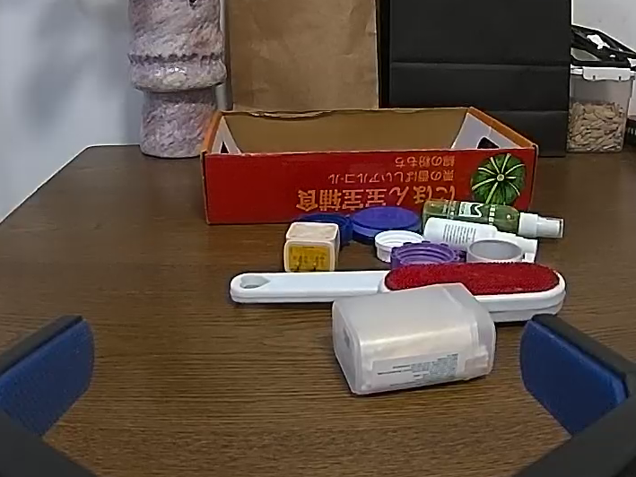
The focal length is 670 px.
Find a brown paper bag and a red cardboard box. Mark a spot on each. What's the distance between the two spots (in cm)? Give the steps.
Brown paper bag: at (300, 20), depth ≈ 90.7 cm
Red cardboard box: at (269, 169), depth ≈ 63.0 cm
Difference across the image ≈ 20.1 cm
Depth difference = 90.7 − 63.0 = 27.7 cm
Straight-line distance = √(difference across the image² + depth difference²) = √(20.1² + 27.7²) = 34.2 cm
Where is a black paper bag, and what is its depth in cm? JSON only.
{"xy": [474, 0], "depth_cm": 85.8}
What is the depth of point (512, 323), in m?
0.444
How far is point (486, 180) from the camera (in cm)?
65.0
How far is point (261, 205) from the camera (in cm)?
64.1
